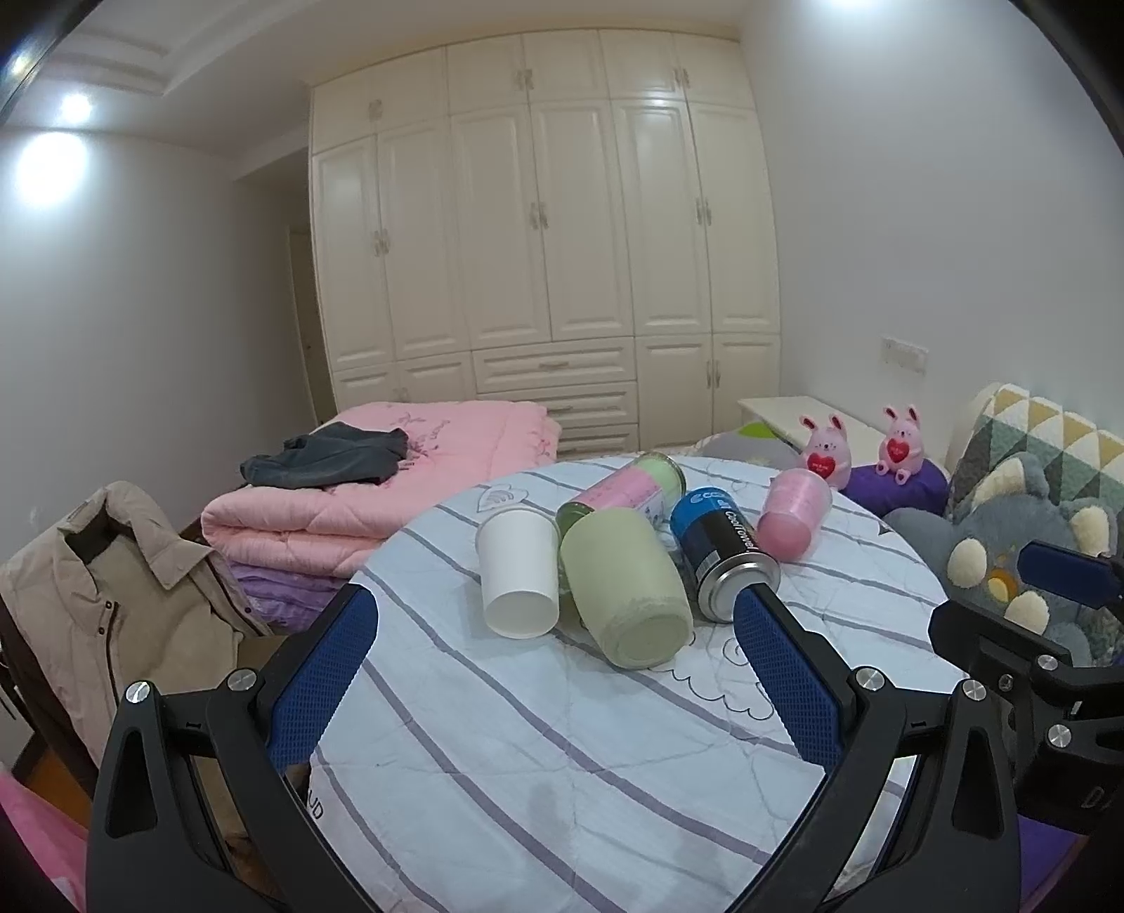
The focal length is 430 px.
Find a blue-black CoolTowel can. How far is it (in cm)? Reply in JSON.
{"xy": [719, 554], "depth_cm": 28.3}
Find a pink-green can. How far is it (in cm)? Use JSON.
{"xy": [629, 487], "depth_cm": 38.9}
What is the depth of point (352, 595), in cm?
9.8
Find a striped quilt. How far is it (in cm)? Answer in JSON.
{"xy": [563, 759], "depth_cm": 19.9}
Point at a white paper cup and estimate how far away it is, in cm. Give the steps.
Position in the image: (517, 569)
Edge pixels: (477, 571), (558, 571)
Apparent size = 558 - 477 = 81 px
Actual size: about 6.1 cm
Distance from the camera = focal length * actual size / apparent size = 430 * 6.1 / 81 = 32.4 cm
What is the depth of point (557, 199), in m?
1.780
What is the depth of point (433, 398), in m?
2.135
